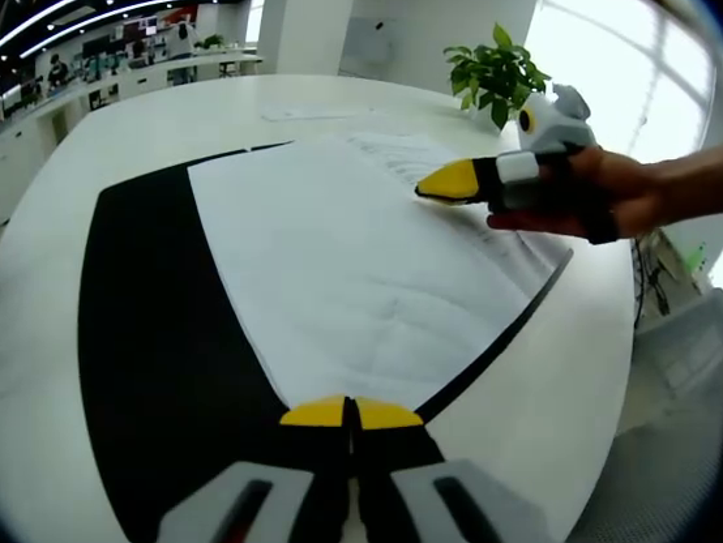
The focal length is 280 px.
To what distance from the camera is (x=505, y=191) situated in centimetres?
18.9

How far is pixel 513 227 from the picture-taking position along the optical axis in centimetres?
21.9

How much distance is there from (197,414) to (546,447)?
0.200 metres

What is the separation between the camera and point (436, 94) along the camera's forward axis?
1.189 metres

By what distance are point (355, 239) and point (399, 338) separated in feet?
0.271

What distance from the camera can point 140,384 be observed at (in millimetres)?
98

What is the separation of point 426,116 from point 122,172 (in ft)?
2.168

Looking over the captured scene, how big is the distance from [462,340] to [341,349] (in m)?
0.074

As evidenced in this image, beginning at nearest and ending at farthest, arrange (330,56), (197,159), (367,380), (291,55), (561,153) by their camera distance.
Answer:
(367,380), (561,153), (197,159), (291,55), (330,56)

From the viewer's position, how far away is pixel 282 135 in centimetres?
33.1

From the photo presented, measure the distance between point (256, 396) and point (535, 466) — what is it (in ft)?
0.545

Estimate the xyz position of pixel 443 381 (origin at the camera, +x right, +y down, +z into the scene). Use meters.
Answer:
(0.045, 0.060, 0.138)

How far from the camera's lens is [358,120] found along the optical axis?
441 millimetres

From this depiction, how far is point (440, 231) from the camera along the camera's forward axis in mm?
225

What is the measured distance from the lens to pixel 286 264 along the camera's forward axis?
0.565ft

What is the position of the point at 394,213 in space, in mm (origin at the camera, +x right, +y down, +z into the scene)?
(29, -49, 230)

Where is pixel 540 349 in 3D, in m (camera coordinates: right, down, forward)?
(0.137, 0.059, 0.171)

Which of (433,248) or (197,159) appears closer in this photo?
(433,248)

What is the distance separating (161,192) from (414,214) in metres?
0.239

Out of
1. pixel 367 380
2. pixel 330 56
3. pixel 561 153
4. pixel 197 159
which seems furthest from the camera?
pixel 330 56

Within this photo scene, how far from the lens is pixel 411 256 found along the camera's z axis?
19.7cm

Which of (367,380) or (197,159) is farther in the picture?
(197,159)

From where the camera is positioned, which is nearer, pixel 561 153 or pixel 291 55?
pixel 561 153
